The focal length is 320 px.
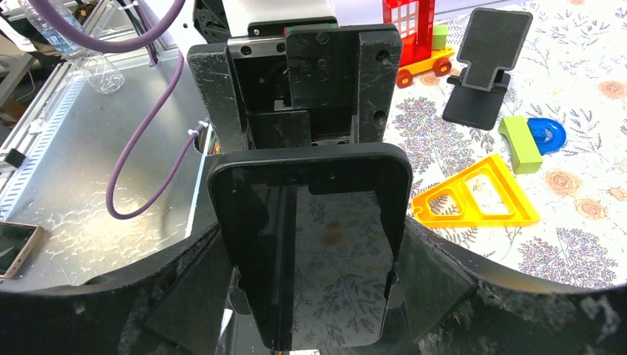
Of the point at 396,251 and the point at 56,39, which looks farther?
the point at 56,39

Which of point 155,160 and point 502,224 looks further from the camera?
point 155,160

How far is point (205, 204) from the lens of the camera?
0.457 meters

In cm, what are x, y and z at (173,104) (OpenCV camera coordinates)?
(-27.4, -14.6, 60.8)

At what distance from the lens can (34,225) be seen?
48.2 cm

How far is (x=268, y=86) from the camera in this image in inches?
7.45

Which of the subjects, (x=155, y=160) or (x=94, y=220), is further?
(x=155, y=160)

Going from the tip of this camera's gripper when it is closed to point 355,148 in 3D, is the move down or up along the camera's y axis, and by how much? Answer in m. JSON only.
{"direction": "up", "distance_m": 0.029}

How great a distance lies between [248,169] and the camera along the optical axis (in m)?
0.106

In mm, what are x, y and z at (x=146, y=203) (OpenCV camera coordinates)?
(-234, 31, 437)

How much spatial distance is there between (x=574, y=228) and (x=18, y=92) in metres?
2.891

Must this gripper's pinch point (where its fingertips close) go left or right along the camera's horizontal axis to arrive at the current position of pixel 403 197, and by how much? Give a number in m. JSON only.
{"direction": "right", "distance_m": 0.032}

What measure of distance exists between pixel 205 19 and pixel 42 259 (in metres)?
0.433

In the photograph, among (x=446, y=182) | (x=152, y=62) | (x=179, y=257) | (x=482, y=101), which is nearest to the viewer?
(x=179, y=257)

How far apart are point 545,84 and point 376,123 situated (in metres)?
0.426

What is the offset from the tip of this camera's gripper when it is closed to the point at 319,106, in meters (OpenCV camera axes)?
(0.002, -0.063, 0.040)

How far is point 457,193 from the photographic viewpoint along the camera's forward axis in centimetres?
38.7

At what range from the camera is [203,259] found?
103 mm

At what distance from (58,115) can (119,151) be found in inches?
9.24

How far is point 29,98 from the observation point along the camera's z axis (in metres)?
2.142

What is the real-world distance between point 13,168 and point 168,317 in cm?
73.1

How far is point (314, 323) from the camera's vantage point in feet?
0.487

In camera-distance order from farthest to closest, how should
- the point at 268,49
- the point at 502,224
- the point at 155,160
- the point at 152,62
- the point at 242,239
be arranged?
the point at 152,62 → the point at 155,160 → the point at 502,224 → the point at 268,49 → the point at 242,239

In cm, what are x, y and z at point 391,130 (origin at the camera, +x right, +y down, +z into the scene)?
(11.0, -7.5, 47.1)

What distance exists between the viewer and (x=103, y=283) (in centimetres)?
7.0

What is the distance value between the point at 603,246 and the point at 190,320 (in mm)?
413

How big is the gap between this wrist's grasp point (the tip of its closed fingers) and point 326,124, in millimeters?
76
